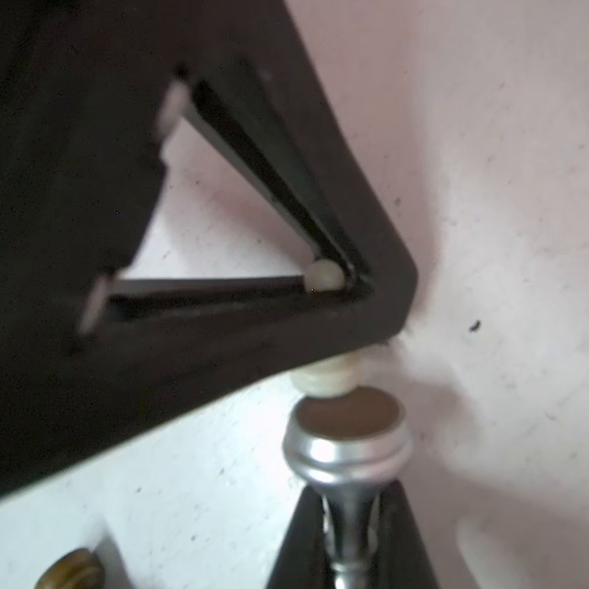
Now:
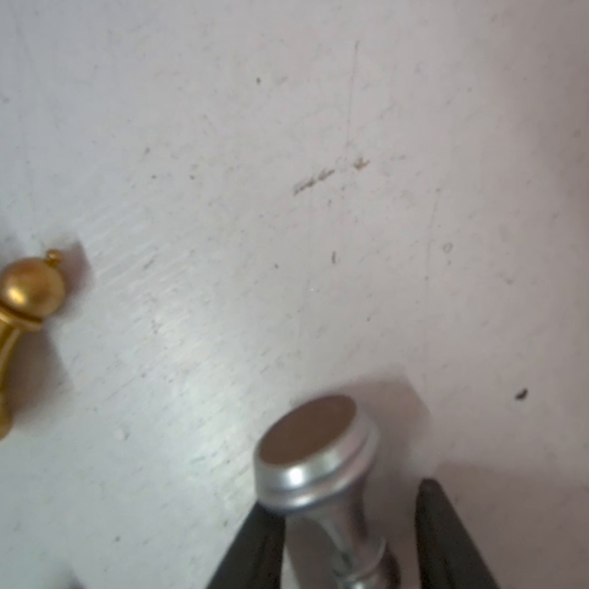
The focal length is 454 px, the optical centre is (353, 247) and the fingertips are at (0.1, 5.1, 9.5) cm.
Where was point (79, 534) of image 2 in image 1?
[111, 487]
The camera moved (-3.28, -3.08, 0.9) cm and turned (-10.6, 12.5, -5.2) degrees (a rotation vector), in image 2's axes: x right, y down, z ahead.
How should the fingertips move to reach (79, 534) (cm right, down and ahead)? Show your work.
Same point in image 1: (111, 487)
Lens distortion: small
Corrected for the turn = (111, 487) rotated by (10.6, -12.5, 5.2) degrees = (-28, 388)
Shift in y = 388 - 534 = -146 px
Pixels from centre = 388 - 247 = 141 px
Depth = (focal length * move down - pixels from centre * move ahead) / shift = (454 * (-3.08) - 141 * 0.9) / (-146) = (-1398.32 - 126.9) / (-146) = -1525.22 / (-146) = 10.4 cm
Right of the camera: about -6.2 cm
Down from the camera: about 6.1 cm
From the fingertips = (right, down, depth) - fingertips = (-6.2, 6.1, 10.4) - (0.1, 5.1, 9.5) = (-6.3, 1.0, 0.9) cm
If I closed now, would that point be between the fingertips? no
